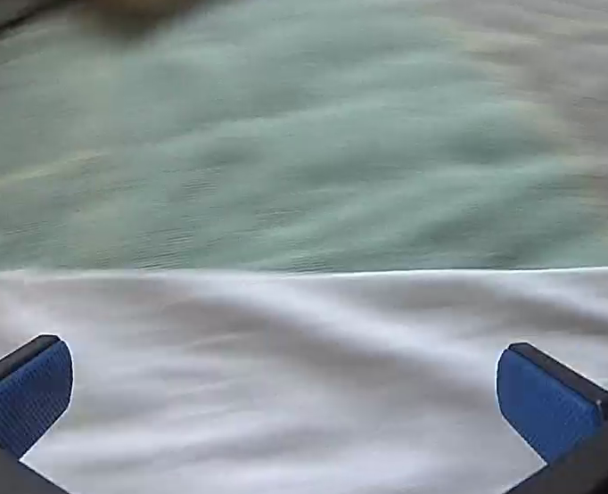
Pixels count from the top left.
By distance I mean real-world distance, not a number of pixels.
Kindly provide the distance between pixel 330,400 and pixel 275,279.
2.0 inches
If I drew a straight line from pixel 434,316 to pixel 214,291, how long would it be?
2.9 inches
Depth estimate for pixel 434,316, please.
8.0 inches
